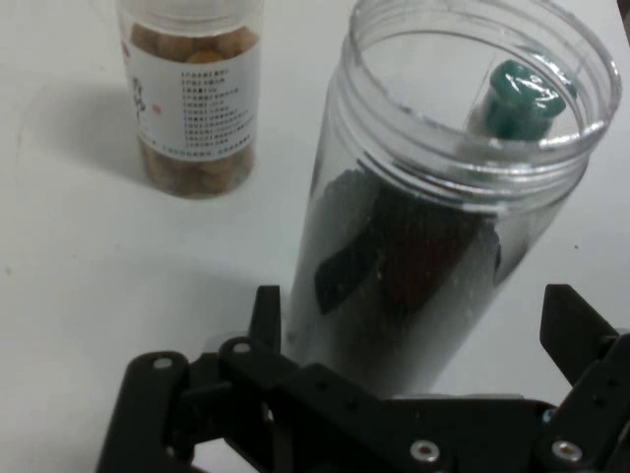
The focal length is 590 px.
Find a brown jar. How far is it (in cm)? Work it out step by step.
Pixel: (192, 89)
Endpoints: (132, 99), (258, 99)
Size in pixels = 258 - 132 = 126 px
True size ≈ 5.9 cm
Distance = focal length · true size / size in pixels = 590 · 5.9 / 126 = 27.6 cm
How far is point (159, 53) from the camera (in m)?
0.25
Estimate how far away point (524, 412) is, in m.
0.11
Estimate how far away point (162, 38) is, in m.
0.25
